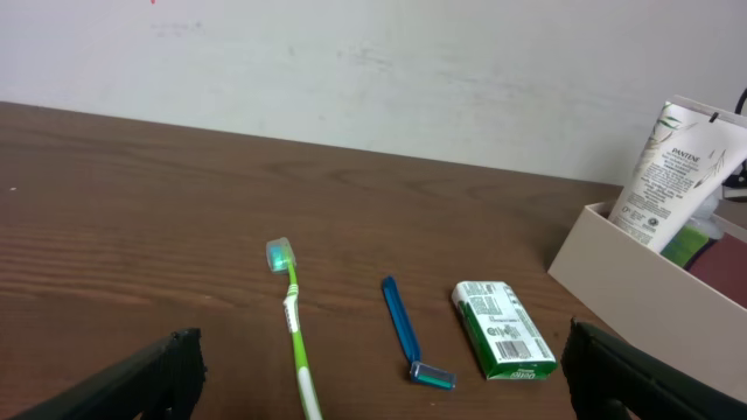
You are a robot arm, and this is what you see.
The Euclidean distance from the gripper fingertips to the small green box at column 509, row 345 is 0.23 m.
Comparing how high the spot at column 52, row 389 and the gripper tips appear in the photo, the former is lower.
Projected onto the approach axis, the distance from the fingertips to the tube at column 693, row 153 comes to 0.23 m.
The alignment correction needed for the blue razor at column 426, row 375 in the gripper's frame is 0.04 m right and 0.16 m down.
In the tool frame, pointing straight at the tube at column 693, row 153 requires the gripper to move down.
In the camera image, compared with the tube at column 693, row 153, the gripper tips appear lower.
